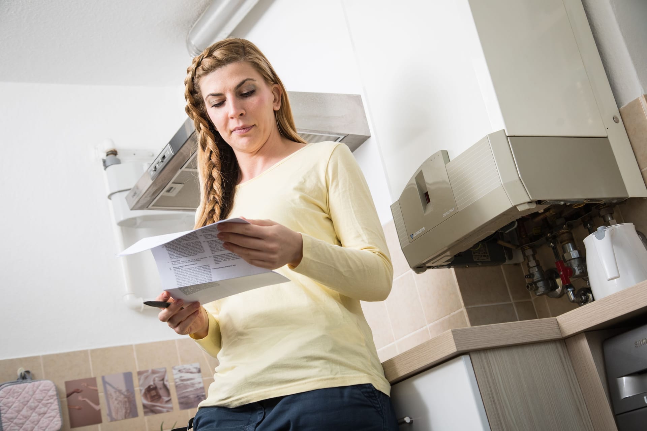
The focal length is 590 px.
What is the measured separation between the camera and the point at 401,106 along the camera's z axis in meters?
1.59

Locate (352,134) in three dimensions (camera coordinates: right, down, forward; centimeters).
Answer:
(10, -27, 197)

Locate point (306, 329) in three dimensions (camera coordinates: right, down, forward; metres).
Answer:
(-0.03, 0.20, 1.03)

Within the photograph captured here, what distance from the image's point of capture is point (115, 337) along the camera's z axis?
269cm

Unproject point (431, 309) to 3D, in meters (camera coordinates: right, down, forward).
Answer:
(0.31, 0.27, 1.71)

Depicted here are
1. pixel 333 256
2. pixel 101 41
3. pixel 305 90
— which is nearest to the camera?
pixel 333 256

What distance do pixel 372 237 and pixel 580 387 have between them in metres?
0.47

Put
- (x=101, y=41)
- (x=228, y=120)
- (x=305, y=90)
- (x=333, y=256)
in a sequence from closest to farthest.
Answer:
(x=333, y=256) < (x=228, y=120) < (x=305, y=90) < (x=101, y=41)

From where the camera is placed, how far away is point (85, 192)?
290 centimetres

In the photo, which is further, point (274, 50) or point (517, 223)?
point (274, 50)

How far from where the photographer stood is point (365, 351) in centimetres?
106

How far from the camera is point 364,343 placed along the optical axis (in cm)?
107

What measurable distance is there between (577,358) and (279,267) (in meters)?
0.59

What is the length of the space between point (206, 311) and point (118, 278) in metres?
1.75

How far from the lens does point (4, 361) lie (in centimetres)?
243

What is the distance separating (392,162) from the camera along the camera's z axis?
1.61m

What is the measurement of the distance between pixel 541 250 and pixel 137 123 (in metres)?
2.33

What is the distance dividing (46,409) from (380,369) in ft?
6.06

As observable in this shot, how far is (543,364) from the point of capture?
1074mm

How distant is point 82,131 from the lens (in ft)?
9.90

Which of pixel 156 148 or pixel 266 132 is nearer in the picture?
pixel 266 132

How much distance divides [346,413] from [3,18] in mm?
2500

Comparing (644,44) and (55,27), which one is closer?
(644,44)
